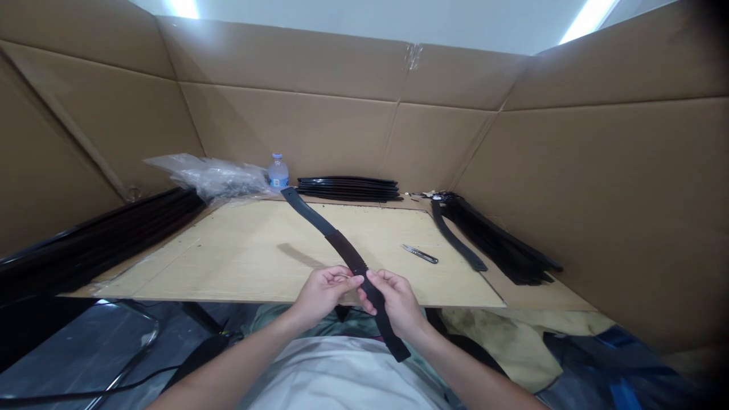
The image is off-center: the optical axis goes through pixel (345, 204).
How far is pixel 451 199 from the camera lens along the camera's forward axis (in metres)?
0.761

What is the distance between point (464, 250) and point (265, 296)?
0.479 metres

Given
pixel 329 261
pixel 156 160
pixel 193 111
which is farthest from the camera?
pixel 193 111

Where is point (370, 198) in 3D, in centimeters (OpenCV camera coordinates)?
(10.0, -3.1, 72.9)

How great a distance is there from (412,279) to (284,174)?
0.606 m

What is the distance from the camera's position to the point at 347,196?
0.717 m

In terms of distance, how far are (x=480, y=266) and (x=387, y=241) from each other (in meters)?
0.219

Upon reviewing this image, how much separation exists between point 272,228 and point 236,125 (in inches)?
20.86

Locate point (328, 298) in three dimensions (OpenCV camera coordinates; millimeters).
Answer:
(-25, 180, 258)

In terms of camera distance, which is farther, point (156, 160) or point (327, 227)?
point (156, 160)

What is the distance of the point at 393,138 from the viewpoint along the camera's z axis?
685mm

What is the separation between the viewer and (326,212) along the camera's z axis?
62.8cm

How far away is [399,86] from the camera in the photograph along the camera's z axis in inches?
22.34

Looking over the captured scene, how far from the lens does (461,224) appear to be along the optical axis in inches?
22.77

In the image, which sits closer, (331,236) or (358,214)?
(331,236)

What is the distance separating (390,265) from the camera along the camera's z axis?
1.355 feet

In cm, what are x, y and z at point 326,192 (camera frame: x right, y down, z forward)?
(-7.5, -6.3, 70.8)

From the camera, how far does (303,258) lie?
0.413 meters

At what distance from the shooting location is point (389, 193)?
0.758 meters

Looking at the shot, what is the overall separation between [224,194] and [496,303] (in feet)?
2.694

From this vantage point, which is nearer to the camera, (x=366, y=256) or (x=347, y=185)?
(x=366, y=256)

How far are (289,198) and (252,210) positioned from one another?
1.120 ft

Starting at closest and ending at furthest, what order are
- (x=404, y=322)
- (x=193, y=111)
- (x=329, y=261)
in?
(x=404, y=322)
(x=329, y=261)
(x=193, y=111)
